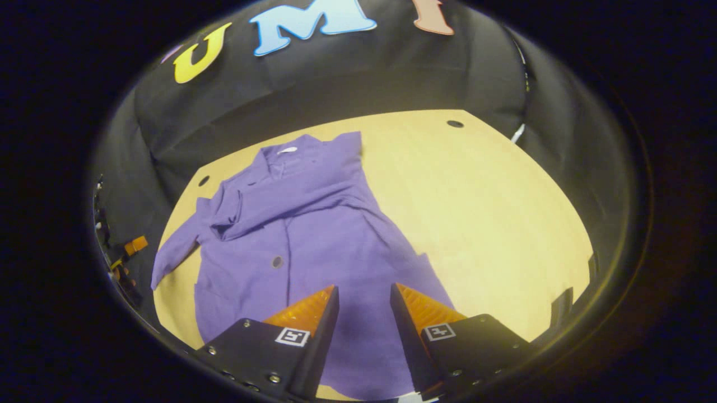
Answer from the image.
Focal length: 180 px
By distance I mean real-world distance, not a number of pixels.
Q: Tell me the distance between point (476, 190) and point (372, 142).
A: 27.1 cm
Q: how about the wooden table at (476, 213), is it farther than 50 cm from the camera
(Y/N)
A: N
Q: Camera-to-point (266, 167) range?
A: 38.5 cm
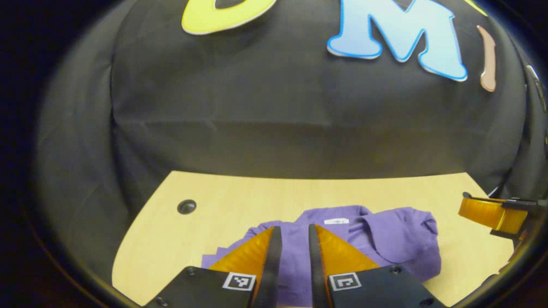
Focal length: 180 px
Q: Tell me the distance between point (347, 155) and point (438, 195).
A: 34.5 cm
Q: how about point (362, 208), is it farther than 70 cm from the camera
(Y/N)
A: N
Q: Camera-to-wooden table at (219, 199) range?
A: 43.4 cm
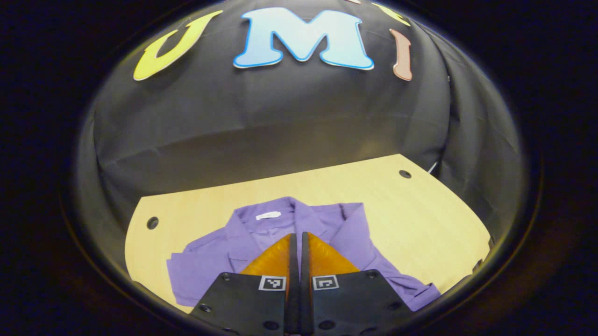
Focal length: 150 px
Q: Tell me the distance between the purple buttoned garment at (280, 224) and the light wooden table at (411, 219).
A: 32.2 cm
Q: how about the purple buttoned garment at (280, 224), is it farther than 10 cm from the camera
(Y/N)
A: Y
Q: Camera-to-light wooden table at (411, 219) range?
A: 28.0 cm
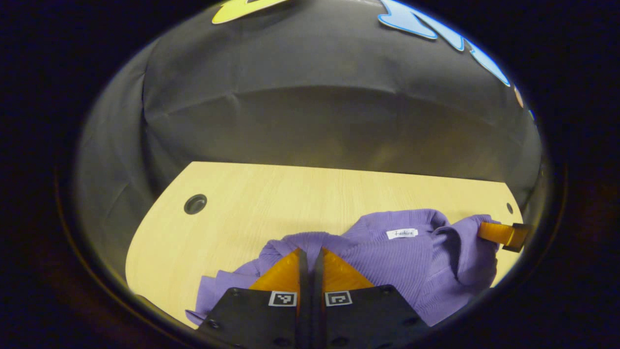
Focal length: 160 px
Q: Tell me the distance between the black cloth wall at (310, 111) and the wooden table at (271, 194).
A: 19.1 cm
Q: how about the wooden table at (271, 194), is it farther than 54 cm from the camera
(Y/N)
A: N
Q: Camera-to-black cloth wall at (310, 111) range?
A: 26.8 cm
